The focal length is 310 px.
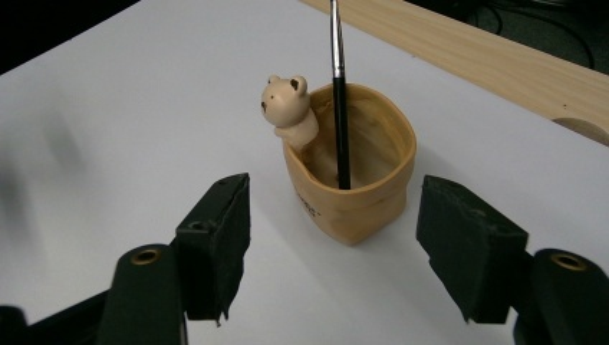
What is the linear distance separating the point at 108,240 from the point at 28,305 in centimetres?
7.1

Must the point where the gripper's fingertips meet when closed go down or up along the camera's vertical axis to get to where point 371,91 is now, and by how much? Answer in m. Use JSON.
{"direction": "up", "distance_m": 0.054}

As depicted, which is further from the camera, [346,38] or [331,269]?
[346,38]

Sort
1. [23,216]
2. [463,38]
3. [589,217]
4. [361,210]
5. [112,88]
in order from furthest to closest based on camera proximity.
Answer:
[112,88]
[463,38]
[23,216]
[589,217]
[361,210]

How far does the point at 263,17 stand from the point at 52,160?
28.8 centimetres

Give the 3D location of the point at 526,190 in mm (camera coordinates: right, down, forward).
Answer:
(153, 12, 213)

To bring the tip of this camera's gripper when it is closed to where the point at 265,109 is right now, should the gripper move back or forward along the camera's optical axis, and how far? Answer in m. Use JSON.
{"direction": "forward", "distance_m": 0.051}

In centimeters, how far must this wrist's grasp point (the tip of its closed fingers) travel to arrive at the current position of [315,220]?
10.5

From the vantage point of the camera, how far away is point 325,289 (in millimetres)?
202

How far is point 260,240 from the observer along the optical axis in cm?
23.0

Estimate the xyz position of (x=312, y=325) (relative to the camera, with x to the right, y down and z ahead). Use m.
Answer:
(0.005, 0.095, 0.192)

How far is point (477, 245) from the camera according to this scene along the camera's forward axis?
0.235 ft

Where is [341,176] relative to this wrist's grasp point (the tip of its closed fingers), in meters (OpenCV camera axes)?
(0.015, -0.004, 0.085)

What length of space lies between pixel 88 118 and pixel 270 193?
0.253 meters

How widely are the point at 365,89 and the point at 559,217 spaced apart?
0.494 ft

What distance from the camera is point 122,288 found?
0.058m

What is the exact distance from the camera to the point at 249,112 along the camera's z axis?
0.305 meters

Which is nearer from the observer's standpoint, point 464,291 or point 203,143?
point 464,291

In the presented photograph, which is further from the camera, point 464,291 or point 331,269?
point 331,269

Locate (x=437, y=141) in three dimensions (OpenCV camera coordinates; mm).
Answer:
(106, -24, 248)

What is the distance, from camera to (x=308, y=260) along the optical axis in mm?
215

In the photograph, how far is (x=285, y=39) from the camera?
1.172ft

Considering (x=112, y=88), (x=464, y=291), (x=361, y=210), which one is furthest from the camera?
(x=112, y=88)

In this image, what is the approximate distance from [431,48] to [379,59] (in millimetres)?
75

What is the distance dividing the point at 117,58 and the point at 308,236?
367mm

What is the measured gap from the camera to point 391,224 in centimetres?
21.7

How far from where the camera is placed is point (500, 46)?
32.5cm
